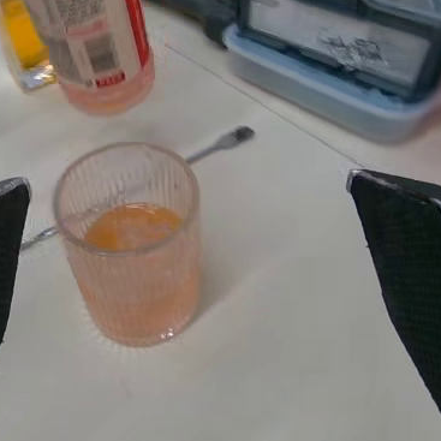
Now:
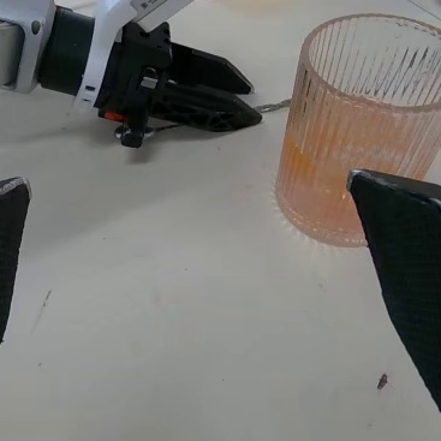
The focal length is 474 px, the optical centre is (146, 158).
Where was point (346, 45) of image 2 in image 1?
[105, 171]
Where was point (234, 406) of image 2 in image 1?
out of view
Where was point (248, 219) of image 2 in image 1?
[61, 335]
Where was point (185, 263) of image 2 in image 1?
[1, 399]
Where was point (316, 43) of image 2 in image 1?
[74, 178]
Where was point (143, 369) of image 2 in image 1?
out of view
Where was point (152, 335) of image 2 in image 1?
out of view
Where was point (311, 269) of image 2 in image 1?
[119, 376]
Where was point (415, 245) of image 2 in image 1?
on the gripper
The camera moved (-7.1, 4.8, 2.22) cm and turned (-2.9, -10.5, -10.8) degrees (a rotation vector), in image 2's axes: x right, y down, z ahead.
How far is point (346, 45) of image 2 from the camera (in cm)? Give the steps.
Same point in image 1: (105, 171)
Lens distortion: small
Without the rotation = (105, 171) rotated by (2.9, 10.5, 10.8) degrees = (192, 147)
Disparity in x = 192 - 346 = -154 px
Pixels from centre = 192 - 146 = 46 px
Depth = (focal length * move right - pixels from centre * move ahead) / disparity = (474 * (-7.1) - 46 * 2.22) / (-154) = (-3365.4 - 102.12) / (-154) = -3467.52 / (-154) = 22.5 cm
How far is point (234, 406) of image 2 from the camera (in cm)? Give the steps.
Same point in image 1: out of view, so can't triangulate
Estimated depth ≈ 19.4 cm
